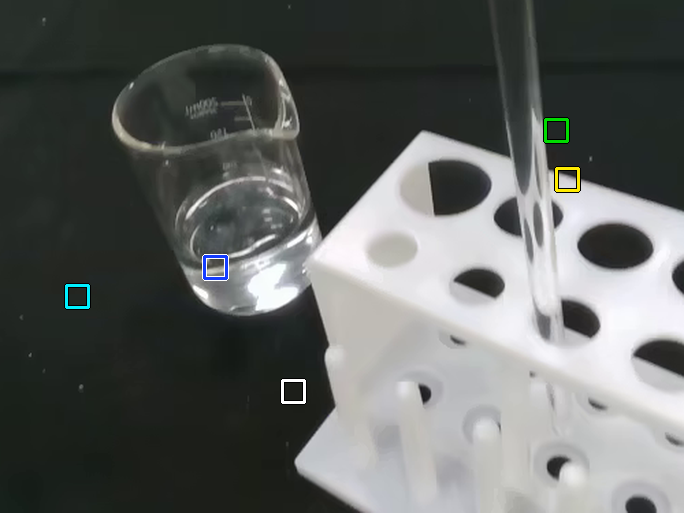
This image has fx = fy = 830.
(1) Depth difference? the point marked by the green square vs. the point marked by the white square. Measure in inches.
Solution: 3.2 in behind.
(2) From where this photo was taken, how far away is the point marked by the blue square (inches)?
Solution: Around 14.1 in.
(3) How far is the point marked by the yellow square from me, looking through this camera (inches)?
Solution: Roughly 10.8 in from the viewpoint.
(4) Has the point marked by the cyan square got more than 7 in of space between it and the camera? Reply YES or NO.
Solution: YES.
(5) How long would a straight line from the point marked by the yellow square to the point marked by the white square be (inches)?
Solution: I get 5.6 in.
